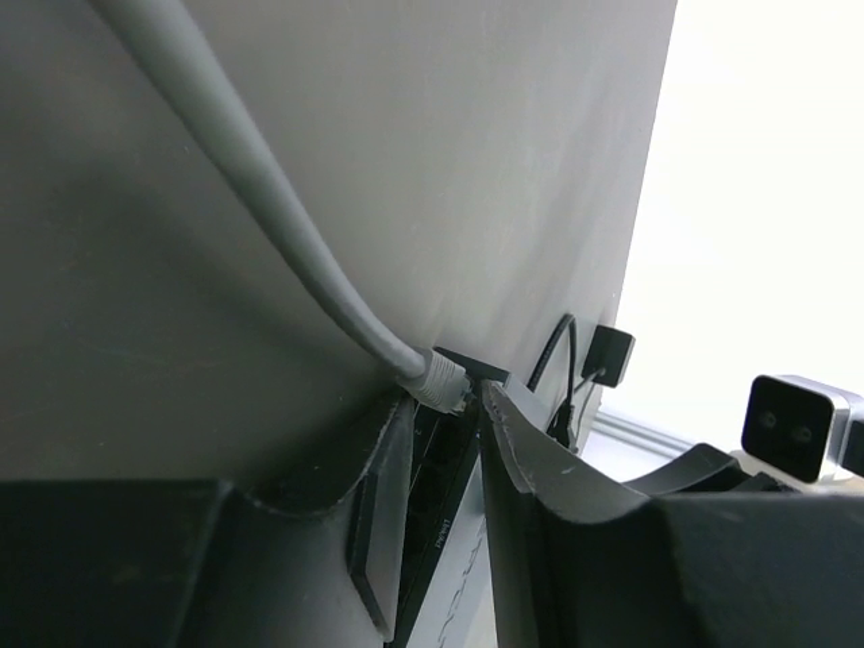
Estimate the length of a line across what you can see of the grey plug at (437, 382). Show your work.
Real span ≈ 1.3 cm
Edge pixels: (425, 404), (449, 361)
Span in the image = √((449 - 425)² + (404 - 361)²) = 49 px
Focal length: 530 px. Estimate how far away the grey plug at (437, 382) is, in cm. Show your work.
Depth = focal length × real span / span in the image = 530 × 1.3 / 49 = 14.1 cm
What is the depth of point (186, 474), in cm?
8.8
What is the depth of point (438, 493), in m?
0.154
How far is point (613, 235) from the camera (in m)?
0.463
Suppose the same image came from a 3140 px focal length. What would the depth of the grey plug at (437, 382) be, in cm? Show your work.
Depth = focal length × real span / span in the image = 3140 × 1.3 / 49 = 83.3 cm
